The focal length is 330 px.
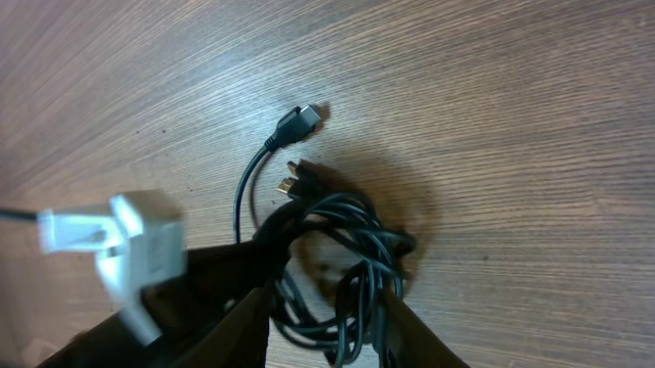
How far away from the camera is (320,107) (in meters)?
0.24

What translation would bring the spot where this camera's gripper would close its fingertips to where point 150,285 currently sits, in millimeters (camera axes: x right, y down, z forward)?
(-91, 19, 78)

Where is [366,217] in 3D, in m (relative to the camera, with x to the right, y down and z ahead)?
(0.030, 0.024, 0.232)

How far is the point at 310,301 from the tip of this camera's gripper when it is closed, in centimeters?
20.5

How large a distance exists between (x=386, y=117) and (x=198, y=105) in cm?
17.8

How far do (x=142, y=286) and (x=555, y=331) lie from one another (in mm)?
239

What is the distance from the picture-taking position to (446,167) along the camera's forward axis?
0.688 feet

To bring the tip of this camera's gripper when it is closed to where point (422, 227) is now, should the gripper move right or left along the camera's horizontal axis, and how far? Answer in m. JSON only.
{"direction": "right", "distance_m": 0.067}

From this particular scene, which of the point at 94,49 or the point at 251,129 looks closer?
the point at 251,129

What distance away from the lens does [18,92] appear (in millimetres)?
464

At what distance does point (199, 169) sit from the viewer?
31.9 cm

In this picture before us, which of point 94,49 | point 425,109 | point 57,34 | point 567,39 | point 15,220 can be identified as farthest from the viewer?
point 15,220

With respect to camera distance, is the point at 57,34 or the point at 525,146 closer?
the point at 525,146

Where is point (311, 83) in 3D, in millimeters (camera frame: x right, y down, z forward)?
(-9, -73, 242)

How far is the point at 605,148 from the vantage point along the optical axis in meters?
0.17

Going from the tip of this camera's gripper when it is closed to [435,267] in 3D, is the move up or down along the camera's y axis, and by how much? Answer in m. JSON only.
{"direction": "down", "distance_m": 0.023}

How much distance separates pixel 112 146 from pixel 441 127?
36.5 centimetres

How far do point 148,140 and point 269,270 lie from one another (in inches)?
8.12

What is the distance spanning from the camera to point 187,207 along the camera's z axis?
340 millimetres

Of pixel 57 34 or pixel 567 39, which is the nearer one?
pixel 567 39

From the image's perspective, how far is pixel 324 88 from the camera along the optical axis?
23.8 centimetres

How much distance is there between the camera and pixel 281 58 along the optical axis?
0.819ft

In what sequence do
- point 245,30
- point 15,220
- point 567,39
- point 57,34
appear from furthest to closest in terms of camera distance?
point 15,220
point 57,34
point 245,30
point 567,39

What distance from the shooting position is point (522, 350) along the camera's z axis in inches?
8.34

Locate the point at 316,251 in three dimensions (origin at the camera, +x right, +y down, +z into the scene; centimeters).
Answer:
(-0.6, 5.7, 27.3)

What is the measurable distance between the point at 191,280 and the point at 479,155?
0.617 ft

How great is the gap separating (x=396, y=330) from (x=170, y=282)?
15.6cm
